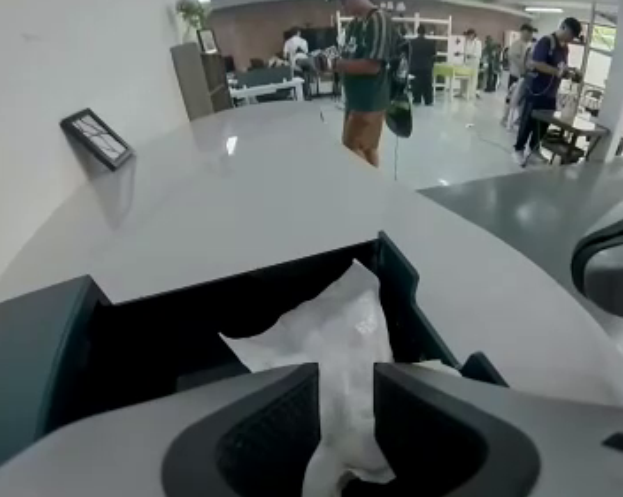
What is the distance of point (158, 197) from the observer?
362 mm

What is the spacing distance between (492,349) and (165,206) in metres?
0.383

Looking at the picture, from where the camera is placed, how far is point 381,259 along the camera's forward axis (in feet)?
0.507

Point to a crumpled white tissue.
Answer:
(340, 368)

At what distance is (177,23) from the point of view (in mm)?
1106

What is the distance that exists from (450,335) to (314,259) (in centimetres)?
10.0

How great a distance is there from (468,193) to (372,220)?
191.6cm

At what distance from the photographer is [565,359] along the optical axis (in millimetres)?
120

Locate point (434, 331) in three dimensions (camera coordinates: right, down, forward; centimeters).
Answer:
(5.7, 4.0, 11.6)

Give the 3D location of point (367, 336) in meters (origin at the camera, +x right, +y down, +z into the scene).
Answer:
(0.025, 0.040, 0.117)

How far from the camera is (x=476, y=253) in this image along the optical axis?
0.204 meters

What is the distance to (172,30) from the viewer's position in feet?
3.463

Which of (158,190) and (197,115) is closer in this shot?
(158,190)

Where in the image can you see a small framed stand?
(96, 138)

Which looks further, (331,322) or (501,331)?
(501,331)

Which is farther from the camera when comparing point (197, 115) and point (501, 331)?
point (197, 115)

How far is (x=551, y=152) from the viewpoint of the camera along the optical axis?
7.162 ft

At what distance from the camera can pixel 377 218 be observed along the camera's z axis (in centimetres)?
25.9

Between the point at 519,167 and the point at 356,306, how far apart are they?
3.048 m
